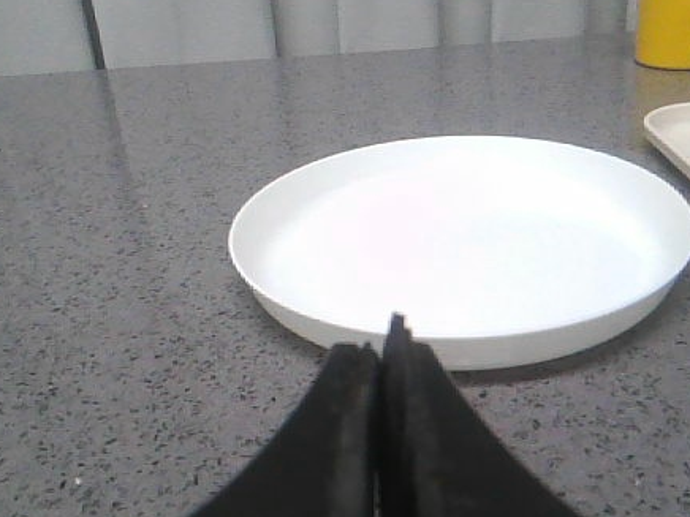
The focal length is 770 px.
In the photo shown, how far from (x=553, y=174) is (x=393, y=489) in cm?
30.3

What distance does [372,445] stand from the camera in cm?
9.2

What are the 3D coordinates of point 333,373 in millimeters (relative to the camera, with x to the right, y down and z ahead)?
(-2, 15, 104)

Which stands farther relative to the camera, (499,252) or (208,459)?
(499,252)

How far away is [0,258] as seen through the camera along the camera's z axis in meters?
0.366

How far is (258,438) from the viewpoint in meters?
0.235

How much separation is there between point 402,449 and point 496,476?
0.047ft

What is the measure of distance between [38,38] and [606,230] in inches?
21.76

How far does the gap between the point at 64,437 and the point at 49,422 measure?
0.010m

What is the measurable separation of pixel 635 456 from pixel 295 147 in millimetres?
310

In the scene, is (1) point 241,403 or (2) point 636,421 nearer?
(2) point 636,421

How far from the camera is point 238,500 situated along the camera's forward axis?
73 millimetres

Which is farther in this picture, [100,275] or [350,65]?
[350,65]

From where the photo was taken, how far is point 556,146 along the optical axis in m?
0.379

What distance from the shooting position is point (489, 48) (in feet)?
2.197

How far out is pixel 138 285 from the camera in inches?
13.02

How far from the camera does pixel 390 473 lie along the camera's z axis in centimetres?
9.6

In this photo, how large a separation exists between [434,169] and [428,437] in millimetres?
324

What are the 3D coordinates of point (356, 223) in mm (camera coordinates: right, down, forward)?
(6, -16, 358)

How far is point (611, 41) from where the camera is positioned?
0.652 metres

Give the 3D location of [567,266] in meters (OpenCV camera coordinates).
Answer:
(0.088, 0.003, 0.305)

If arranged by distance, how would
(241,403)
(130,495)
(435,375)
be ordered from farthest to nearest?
(241,403), (130,495), (435,375)

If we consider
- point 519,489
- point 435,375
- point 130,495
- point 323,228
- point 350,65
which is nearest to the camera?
point 519,489
